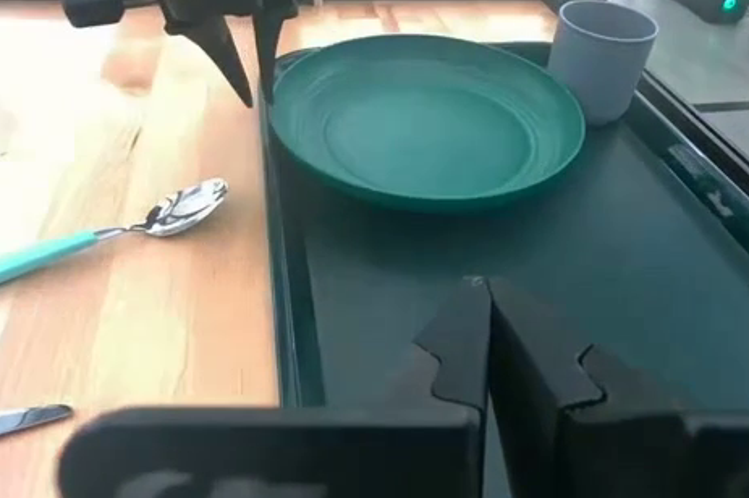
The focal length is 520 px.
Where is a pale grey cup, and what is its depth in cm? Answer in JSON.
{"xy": [604, 41], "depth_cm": 43.8}
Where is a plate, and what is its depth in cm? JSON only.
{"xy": [431, 123], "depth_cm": 45.8}
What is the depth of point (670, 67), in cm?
265.7
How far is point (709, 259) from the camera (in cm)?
37.2
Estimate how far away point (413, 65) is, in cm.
50.5
